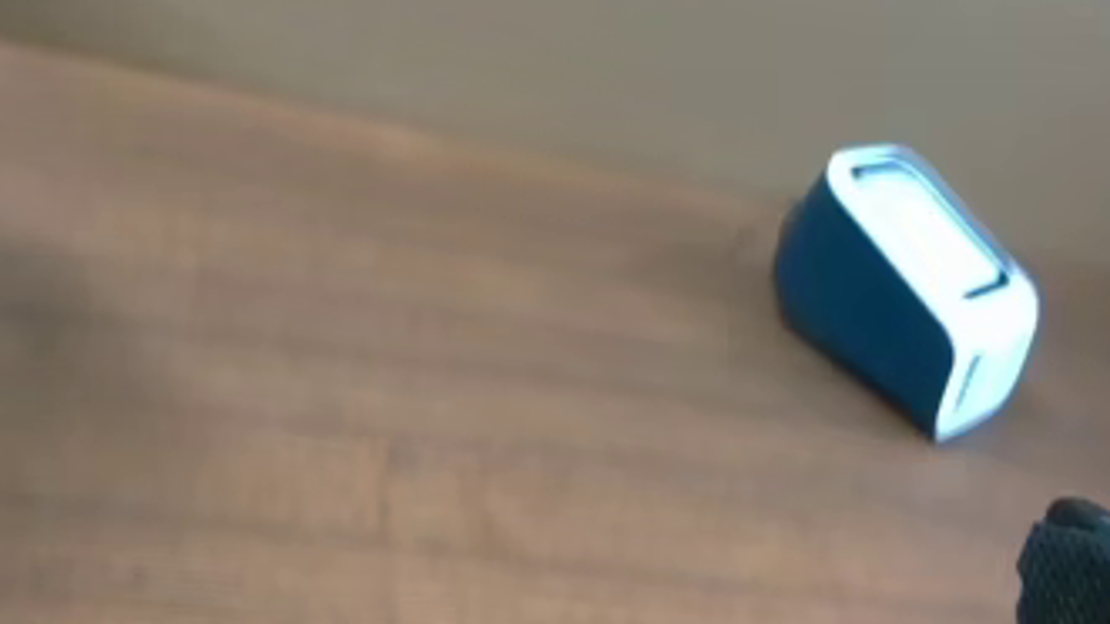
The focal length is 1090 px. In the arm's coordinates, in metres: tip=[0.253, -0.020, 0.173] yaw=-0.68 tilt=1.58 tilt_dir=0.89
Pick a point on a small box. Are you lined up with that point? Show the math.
Small box: pixel (910, 290)
Spot straight below the gripper: below the picture
Gap right in the picture ≈ 0.250 m
Gap up in the picture ≈ 0.350 m
Picture right, in the arm's axes = (cos(yaw), sin(yaw)) = (cos(-0.68), sin(-0.68)) = (0.778, -0.629)
Picture up, in the arm's axes = (-sin(yaw), cos(yaw)) = (0.629, 0.778)
Move = gap right × picture right + gap up × picture up = 0.250 × (0.778, -0.629) + 0.350 × (0.629, 0.778) = (0.415, 0.115) m
Goal = tip + move = (0.253, -0.020) + (0.415, 0.115) = (0.668, 0.095) m
Length of the move = √(0.415² + 0.115²) = 0.431 m
Lined up (within 0.02 m)? 0.431 ≥ 0.02, so no
